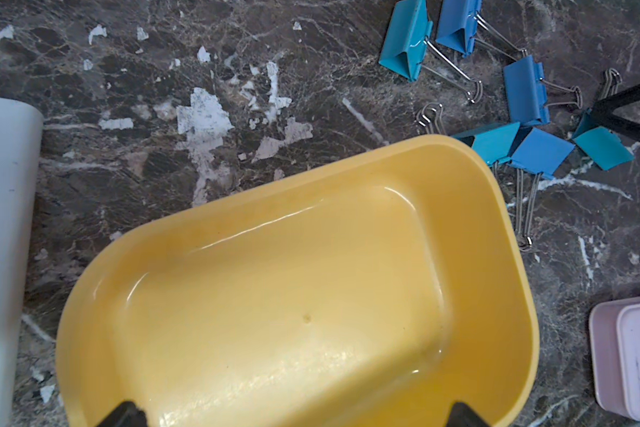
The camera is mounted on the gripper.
[request] If you were moving the boxed blue clip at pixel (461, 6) instead, would you move it right or left, as the camera sees it, to put it dead centre?
[reply] left
[request] Taking x to grow rightward, would the offset dx = x_centre - x_object for the boxed blue clip be negative or positive?
[reply] negative
